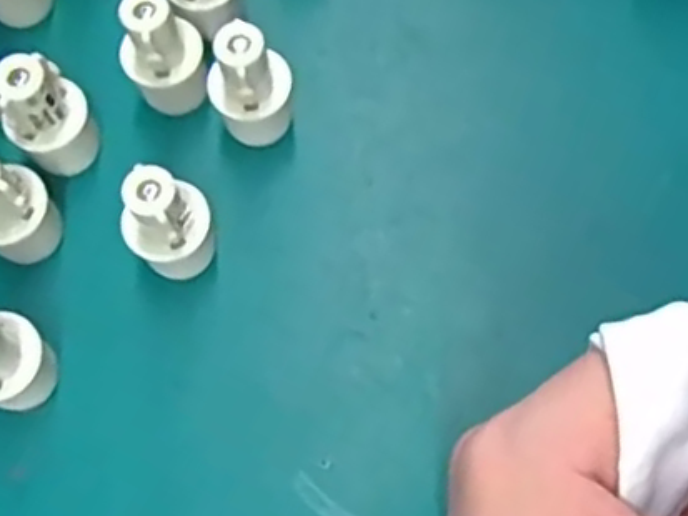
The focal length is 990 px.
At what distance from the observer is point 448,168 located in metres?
0.30

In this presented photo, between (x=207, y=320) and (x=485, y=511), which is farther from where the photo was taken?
(x=207, y=320)

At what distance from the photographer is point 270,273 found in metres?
0.29

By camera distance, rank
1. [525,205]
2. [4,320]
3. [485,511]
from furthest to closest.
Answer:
[525,205] → [4,320] → [485,511]

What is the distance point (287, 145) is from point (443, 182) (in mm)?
50

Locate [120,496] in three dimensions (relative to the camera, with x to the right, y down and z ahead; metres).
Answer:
(-0.061, 0.065, 0.272)

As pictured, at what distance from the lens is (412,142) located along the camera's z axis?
0.990 ft

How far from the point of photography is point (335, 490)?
26.9 cm

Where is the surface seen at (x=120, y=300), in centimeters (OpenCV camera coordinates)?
(-6.5, 1.2, 29.1)

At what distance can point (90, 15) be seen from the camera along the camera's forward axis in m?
0.33

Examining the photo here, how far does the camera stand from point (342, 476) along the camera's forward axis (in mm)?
270

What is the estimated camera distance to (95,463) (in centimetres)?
27.5

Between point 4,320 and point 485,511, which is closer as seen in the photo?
point 485,511

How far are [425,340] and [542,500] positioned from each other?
9.3cm

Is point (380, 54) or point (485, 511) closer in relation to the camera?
point (485, 511)

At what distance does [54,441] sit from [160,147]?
0.304ft

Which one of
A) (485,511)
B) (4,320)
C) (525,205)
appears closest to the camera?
(485,511)

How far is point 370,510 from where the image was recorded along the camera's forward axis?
0.876 feet

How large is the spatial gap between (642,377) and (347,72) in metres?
0.15

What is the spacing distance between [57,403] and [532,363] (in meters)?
0.13

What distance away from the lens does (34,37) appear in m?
0.32

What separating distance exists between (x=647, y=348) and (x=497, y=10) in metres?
0.16

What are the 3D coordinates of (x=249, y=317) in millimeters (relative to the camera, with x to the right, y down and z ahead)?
(-27, 17, 287)
